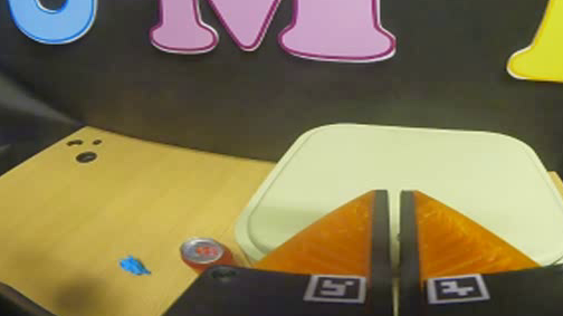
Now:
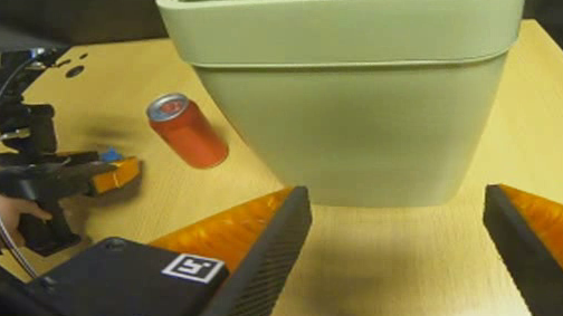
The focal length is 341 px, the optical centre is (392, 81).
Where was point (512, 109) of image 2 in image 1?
hidden
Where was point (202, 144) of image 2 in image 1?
hidden
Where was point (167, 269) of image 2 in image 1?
on the gripper
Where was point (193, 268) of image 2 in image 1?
on the gripper
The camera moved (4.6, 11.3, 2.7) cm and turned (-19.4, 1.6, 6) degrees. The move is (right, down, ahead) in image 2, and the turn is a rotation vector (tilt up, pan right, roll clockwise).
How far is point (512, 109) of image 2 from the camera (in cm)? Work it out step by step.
Same point in image 1: hidden, so can't triangulate
Depth ≈ 42.8 cm
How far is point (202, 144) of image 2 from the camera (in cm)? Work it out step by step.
Same point in image 1: hidden, so can't triangulate
Depth ≈ 33.7 cm
